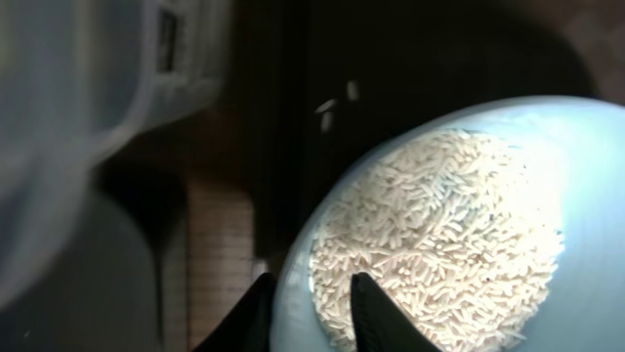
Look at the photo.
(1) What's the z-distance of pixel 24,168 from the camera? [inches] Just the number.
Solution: 4.3
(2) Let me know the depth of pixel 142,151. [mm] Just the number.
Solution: 111
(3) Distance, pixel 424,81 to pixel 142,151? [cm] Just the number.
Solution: 10.1
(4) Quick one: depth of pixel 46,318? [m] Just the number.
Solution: 0.125
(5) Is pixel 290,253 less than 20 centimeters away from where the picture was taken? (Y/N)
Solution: Y
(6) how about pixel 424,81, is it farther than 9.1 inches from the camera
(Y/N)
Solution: N
